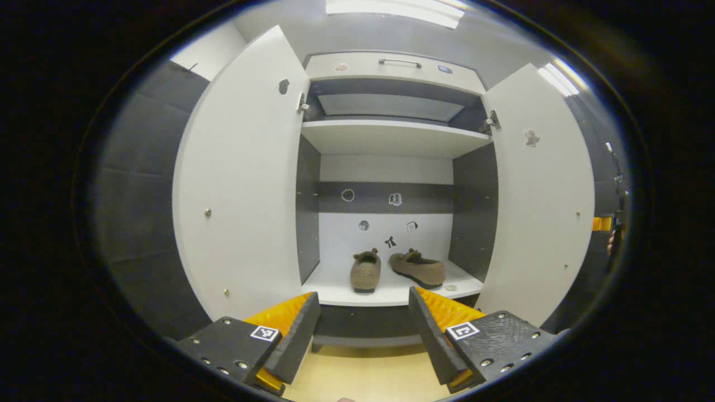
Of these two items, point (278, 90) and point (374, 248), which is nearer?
point (278, 90)

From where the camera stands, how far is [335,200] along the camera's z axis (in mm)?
644

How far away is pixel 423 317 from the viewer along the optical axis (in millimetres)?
94

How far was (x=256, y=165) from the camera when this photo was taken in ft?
0.704

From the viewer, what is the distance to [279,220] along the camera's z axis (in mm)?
295

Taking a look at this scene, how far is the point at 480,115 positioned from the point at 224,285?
69.7 centimetres

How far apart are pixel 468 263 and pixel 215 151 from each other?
67.8cm

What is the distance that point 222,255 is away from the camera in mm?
145

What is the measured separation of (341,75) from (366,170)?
379mm

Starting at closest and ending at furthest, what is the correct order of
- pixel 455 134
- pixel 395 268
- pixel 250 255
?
pixel 250 255, pixel 455 134, pixel 395 268

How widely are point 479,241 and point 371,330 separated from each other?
0.476 meters

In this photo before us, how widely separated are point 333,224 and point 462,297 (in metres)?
0.537

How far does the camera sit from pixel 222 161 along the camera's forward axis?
14.5 centimetres

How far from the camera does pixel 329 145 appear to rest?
1.716ft

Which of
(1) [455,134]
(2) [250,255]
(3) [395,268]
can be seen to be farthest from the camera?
(3) [395,268]

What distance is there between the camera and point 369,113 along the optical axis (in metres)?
0.605

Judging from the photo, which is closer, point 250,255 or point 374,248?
point 250,255

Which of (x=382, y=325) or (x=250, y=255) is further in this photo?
(x=382, y=325)

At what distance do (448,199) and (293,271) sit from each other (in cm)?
58.2

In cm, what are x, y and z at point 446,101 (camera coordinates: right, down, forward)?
(29.1, -37.7, 44.0)

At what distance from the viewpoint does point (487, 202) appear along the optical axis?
1.326ft

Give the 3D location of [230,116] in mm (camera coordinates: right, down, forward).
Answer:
(-142, -111, 139)

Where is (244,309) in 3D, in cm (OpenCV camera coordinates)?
(-14.8, 15.7, 15.7)
